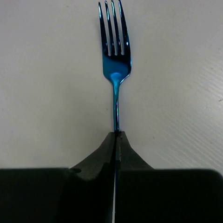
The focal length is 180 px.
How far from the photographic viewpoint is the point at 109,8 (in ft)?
0.486

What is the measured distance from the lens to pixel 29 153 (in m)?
0.175

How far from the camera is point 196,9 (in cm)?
13.1

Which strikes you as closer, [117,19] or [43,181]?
[43,181]

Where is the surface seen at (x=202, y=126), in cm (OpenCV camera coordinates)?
(6.8, 1.1, 13.2)

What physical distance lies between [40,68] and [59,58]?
2.0cm

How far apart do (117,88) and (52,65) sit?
6.4cm

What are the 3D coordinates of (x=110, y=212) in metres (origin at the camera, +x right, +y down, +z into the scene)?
(-0.001, 0.041, 0.074)

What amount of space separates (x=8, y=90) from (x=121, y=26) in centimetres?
12.0

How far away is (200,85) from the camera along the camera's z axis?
0.431 ft

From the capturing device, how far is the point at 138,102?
145 millimetres

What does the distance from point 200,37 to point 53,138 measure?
0.477 feet

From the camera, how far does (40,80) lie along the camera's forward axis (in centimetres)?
16.9

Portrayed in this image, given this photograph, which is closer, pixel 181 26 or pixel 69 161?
pixel 181 26

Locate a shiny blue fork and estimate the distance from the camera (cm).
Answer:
(115, 60), 14.5 cm

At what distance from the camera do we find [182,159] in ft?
0.448

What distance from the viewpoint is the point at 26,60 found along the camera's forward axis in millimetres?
173

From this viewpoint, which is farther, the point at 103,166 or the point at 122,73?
the point at 122,73

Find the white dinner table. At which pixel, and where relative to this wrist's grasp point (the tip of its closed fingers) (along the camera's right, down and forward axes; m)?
[206, 93], offset (0.065, -0.034, -0.019)
